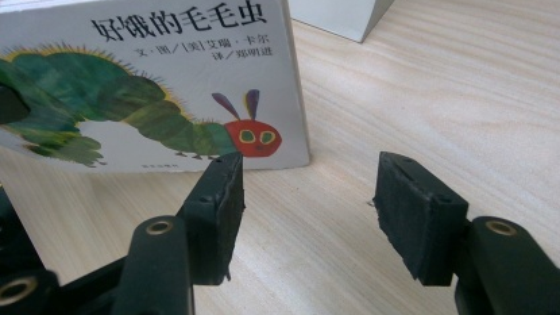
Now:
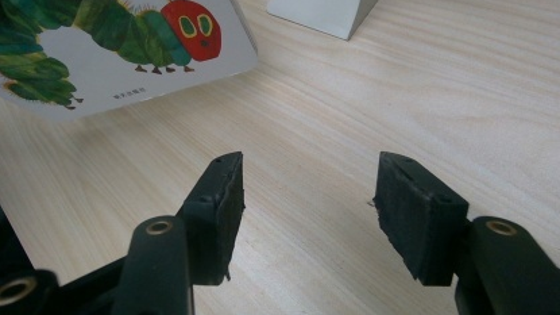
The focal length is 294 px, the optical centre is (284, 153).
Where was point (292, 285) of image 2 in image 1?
[303, 288]
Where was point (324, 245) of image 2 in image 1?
[336, 248]
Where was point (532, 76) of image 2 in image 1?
[549, 82]
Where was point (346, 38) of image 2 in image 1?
[359, 41]
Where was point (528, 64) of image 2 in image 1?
[545, 70]
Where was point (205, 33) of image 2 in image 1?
moved
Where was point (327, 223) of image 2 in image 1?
[339, 227]
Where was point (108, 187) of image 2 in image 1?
[118, 185]
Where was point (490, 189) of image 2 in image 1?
[505, 196]
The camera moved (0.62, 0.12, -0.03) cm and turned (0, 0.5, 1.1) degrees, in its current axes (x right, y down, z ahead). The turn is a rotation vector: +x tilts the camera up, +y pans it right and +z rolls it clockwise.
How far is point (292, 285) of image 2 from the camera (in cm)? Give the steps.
In image 1: (303, 288)
Lens distortion: small
With the camera's turn undone = (303, 288) rotated by (0, -0.5, -1.1) degrees = (303, 288)
Disparity in x = 303 - 292 = 11 px
Pixels from centre = 303 - 284 = 19 px
Depth = (focal length * move right - pixels from centre * move ahead) / disparity = (294 * 0.62 - 19 * (-0.03)) / 11 = (182.28 - (-0.57)) / 11 = 182.85 / 11 = 16.6 cm
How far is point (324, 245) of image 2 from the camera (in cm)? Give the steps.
In image 1: (336, 248)
Lens distortion: small
With the camera's turn undone = (336, 248) rotated by (0, -0.5, -1.1) degrees = (335, 247)
Disparity in x = 335 - 324 = 11 px
Pixels from centre = 335 - 284 = 51 px
Depth = (focal length * move right - pixels from centre * move ahead) / disparity = (294 * 0.62 - 51 * (-0.03)) / 11 = (182.28 - (-1.53)) / 11 = 183.81 / 11 = 16.7 cm
